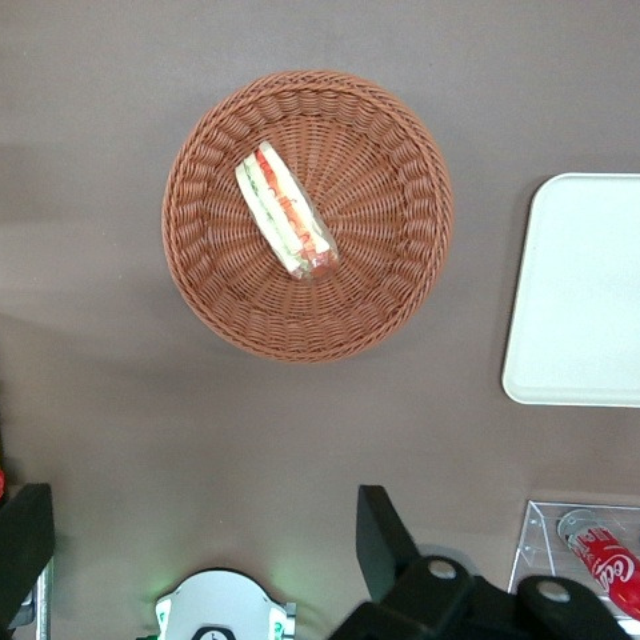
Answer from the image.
If you pull the round reddish-brown basket @ (218,295) toward the centre of the photo, on which side of it are you, left or right? -> right
Scanning the image from right to left, would you reach the sandwich after or before the gripper? -> before
When the round reddish-brown basket @ (218,295) is dragged toward the photo's centre, which side of it trails, right or left? -> left
If someone said the camera shows the sandwich on the gripper's right, would you disagree or agree? -> agree
